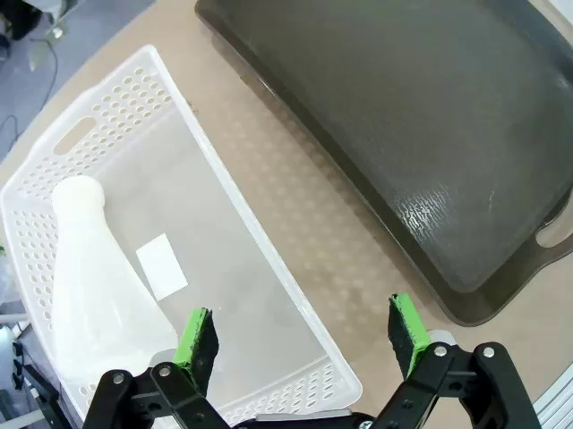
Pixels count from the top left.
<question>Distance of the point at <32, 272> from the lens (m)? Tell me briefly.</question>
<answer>Seen from the camera, the point at <32, 272> lies at a depth of 0.226 m.</answer>
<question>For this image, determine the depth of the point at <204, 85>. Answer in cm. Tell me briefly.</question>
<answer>The point at <204, 85> lies at roughly 28.2 cm from the camera.</answer>
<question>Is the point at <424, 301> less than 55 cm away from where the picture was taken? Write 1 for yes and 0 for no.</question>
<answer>1</answer>
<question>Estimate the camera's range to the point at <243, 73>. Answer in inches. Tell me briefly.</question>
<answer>The estimated depth of the point at <243, 73> from the camera is 10.9 in.</answer>
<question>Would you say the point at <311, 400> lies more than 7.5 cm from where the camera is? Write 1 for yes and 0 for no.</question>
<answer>1</answer>
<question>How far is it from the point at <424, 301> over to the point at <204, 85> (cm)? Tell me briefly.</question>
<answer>The estimated distance from the point at <204, 85> to the point at <424, 301> is 27.2 cm.</answer>
